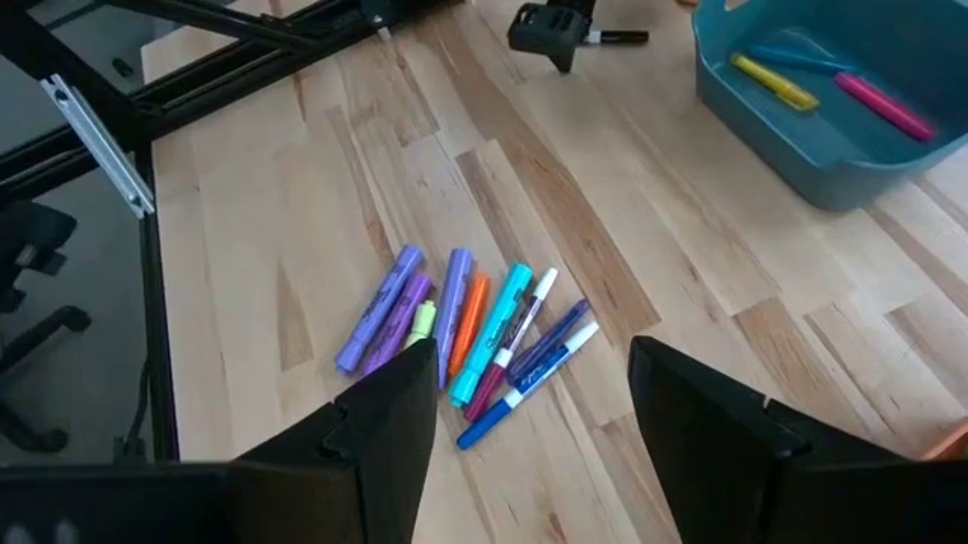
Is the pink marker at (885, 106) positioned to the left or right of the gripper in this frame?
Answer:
right
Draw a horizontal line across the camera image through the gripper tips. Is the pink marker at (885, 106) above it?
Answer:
yes
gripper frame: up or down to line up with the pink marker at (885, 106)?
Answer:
up
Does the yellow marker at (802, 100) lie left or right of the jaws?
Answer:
right
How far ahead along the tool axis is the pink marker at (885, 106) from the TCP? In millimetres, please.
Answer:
322 millimetres
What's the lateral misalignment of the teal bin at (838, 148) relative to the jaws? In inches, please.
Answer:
right: 10.7 inches
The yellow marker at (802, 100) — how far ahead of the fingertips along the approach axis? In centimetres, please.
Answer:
34.4 centimetres
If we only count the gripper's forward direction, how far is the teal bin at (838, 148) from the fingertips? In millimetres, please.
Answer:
315 millimetres
